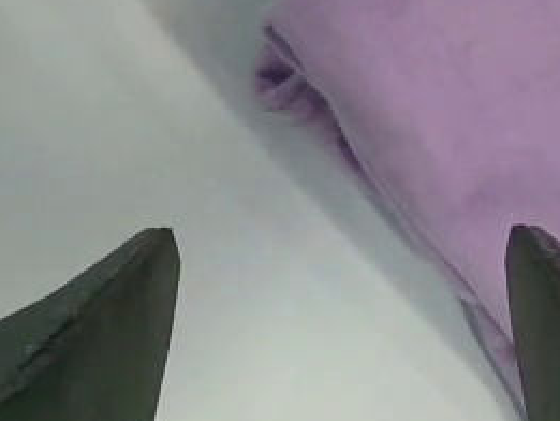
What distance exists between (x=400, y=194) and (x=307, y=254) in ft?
0.103

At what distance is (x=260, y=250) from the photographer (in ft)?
0.669

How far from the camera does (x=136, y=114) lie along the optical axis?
0.190m

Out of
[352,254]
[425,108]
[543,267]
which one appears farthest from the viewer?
[352,254]

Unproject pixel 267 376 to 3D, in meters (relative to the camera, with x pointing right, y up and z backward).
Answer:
(-0.003, -0.041, -0.212)

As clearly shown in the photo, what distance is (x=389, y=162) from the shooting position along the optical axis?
184mm

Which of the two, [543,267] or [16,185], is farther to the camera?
[16,185]

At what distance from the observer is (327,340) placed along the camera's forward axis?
8.40 inches

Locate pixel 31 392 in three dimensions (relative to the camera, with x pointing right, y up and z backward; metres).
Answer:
(-0.024, -0.018, -0.086)

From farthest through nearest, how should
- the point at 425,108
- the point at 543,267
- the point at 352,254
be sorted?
the point at 352,254 > the point at 425,108 > the point at 543,267

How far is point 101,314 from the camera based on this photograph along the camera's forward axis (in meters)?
0.109

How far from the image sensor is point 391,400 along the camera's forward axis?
22.2cm

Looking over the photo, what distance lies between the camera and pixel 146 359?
133 millimetres

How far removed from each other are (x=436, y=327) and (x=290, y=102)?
0.239 feet

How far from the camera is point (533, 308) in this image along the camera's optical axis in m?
0.131

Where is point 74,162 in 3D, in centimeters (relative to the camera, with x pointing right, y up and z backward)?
(-4.5, 1.1, -18.9)

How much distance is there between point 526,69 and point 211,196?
0.078 metres

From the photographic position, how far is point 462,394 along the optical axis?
227 mm

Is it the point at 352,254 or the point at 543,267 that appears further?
the point at 352,254

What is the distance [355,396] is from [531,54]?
97 millimetres
